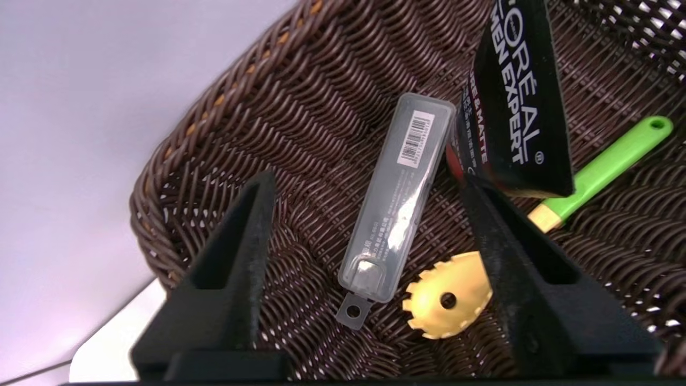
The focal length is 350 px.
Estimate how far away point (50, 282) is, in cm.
21.0
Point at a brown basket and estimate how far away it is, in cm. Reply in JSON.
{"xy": [289, 116], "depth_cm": 18.7}
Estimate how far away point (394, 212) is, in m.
0.206
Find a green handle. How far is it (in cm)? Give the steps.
Pixel: (651, 130)
Edges: (600, 154), (617, 175)
Apparent size = √((617 - 600)² + (175 - 154)²) = 27 px
Real size ≈ 1.5 cm
Distance = focal length · real size / apparent size = 350 · 1.5 / 27 = 19.4 cm
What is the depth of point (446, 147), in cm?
21.0
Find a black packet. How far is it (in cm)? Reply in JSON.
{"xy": [508, 138], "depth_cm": 12.0}
